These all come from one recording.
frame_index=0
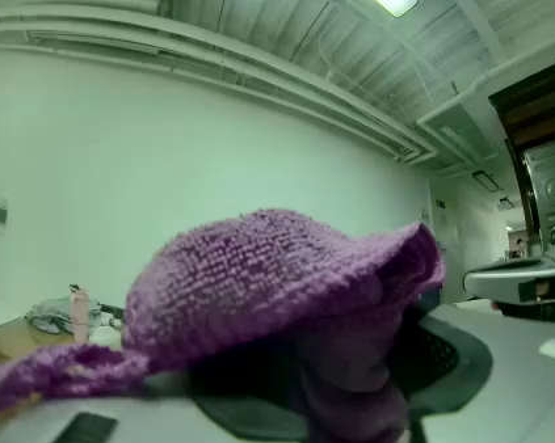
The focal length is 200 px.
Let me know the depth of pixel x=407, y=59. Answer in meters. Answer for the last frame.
1.14 m.
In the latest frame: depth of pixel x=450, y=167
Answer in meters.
2.33 m.
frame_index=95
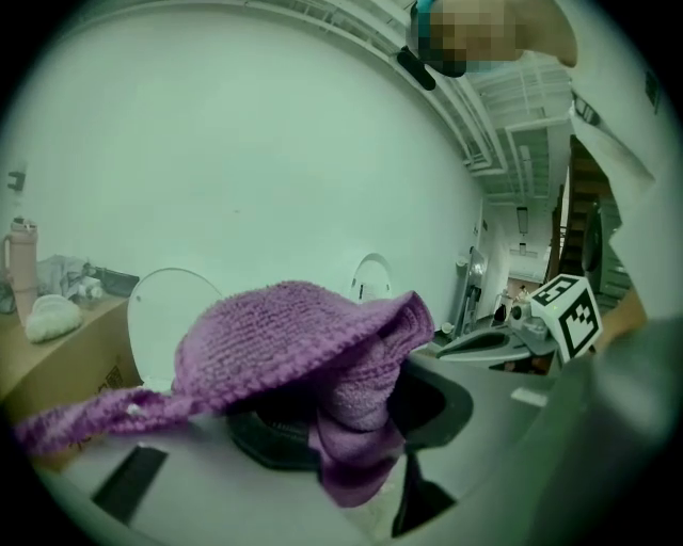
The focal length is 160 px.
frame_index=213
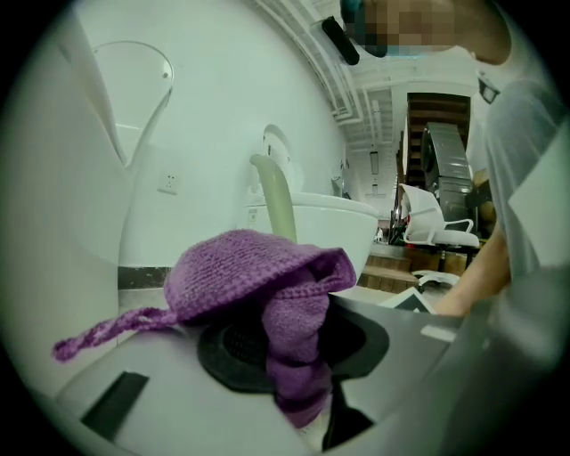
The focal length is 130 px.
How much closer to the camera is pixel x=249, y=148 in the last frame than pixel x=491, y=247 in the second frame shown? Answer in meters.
1.89 m.
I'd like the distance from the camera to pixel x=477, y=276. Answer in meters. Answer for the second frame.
1.68 m.
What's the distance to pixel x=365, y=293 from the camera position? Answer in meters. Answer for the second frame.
0.88 m.
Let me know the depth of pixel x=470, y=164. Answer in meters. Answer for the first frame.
1.97 m.
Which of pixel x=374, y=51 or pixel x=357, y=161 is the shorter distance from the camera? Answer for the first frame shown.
Pixel x=374, y=51.
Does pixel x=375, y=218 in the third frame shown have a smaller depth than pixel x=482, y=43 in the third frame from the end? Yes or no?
Yes.
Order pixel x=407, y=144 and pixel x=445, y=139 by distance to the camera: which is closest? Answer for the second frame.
Pixel x=407, y=144.
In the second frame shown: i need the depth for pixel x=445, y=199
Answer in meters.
1.37 m.
